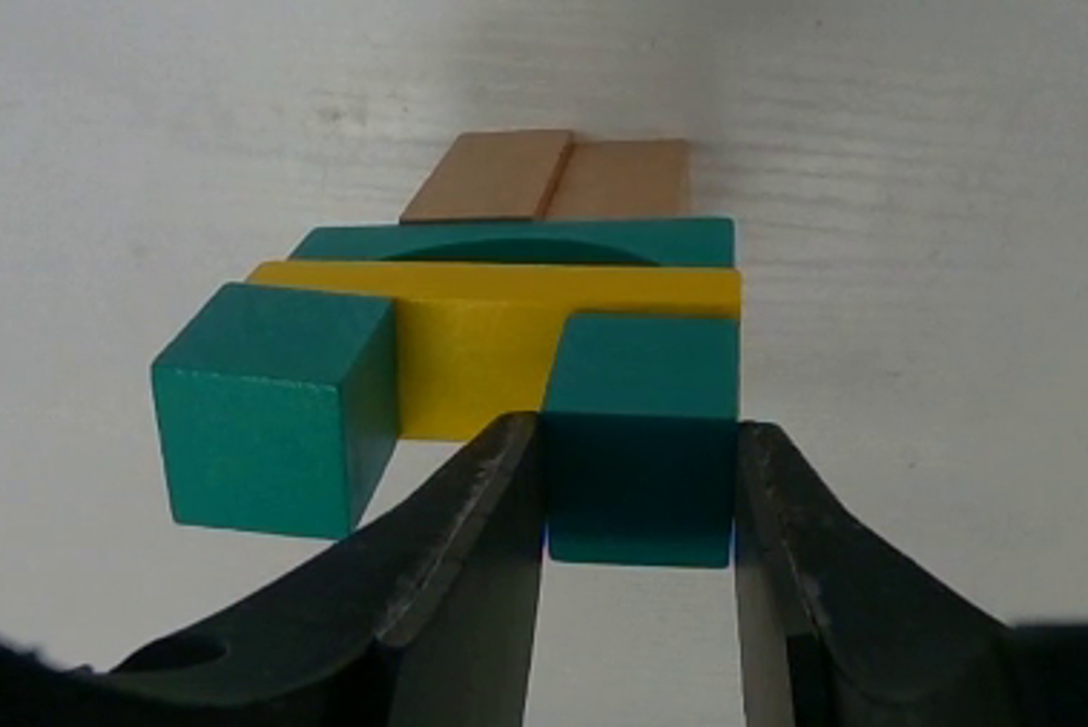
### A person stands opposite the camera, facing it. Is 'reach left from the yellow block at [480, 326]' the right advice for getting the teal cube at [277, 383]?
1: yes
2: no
2

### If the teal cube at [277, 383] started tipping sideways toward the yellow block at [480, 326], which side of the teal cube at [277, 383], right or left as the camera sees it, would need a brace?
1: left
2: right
2

